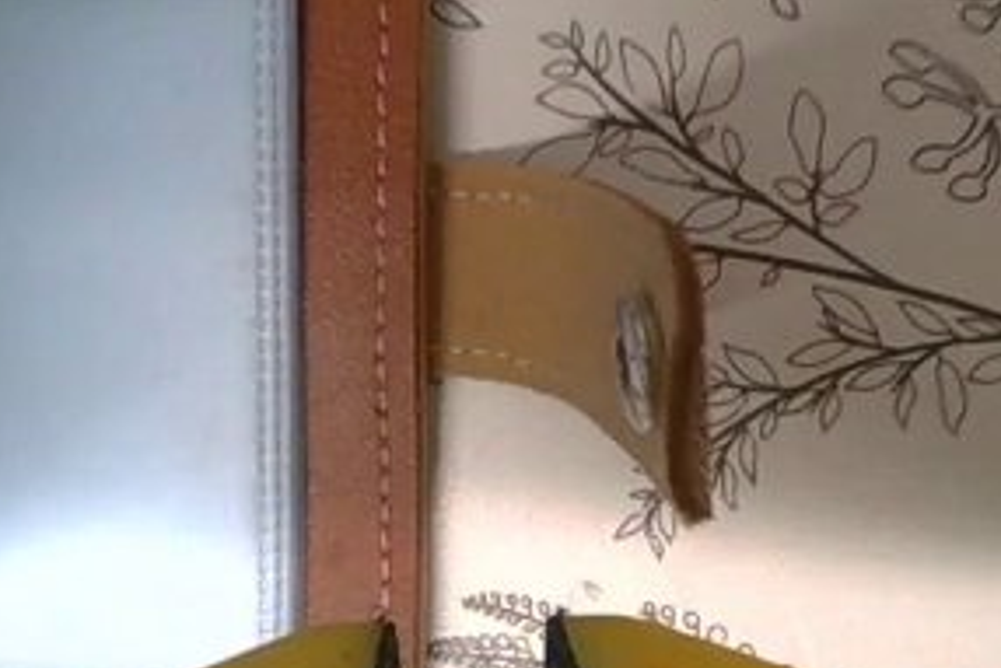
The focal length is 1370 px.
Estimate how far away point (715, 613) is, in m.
0.136
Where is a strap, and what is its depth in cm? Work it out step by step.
Position in the image: (554, 306)
Opposite edges: (435, 339), (705, 339)
Span in the image = 705 - 435 = 270 px
Physical span ≈ 2.7 cm
Depth = focal length · physical span / span in the image = 1370 · 2.7 / 270 = 13.7 cm
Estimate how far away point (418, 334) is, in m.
0.138
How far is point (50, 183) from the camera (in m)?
0.137
